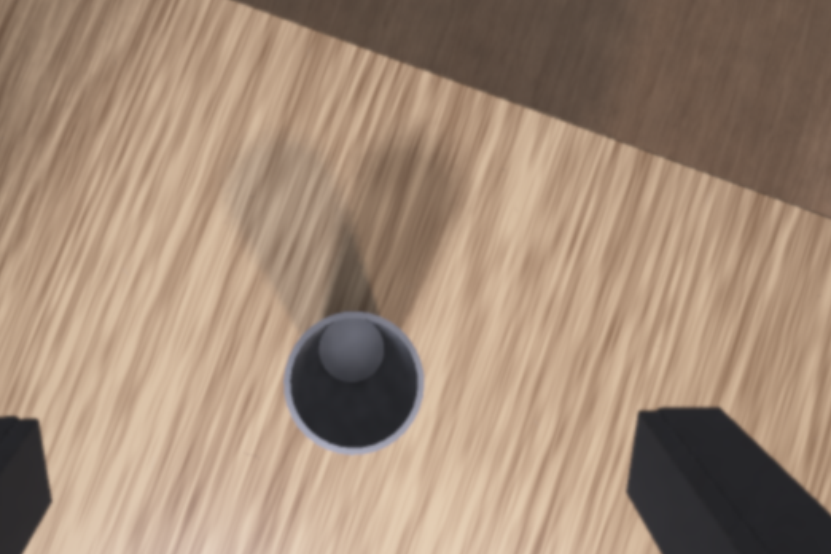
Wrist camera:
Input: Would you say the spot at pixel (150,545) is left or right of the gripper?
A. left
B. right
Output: A
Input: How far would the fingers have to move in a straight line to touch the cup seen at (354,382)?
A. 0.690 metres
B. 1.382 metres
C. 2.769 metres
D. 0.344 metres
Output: D
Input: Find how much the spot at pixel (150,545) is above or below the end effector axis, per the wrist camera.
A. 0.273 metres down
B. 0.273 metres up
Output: A
